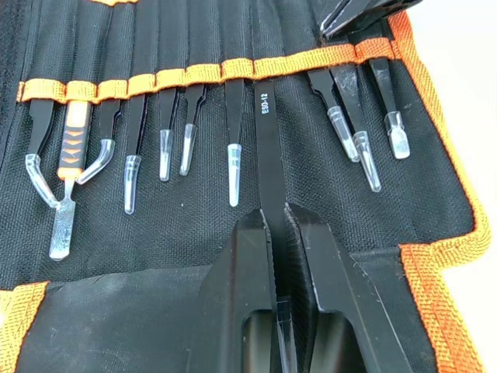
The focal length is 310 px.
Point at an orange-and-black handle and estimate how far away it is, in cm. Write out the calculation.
Pixel: (78, 112)
Edges: (62, 139), (87, 142)
Apparent span = sqrt((87 - 62)^2 + (142 - 139)^2) = 25 px
Real span ≈ 1.1 cm
Distance from the camera = focal length * real span / apparent span = 310 * 1.1 / 25 = 13.6 cm
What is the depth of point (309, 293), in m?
0.06
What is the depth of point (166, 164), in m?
0.13
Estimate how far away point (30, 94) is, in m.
0.15
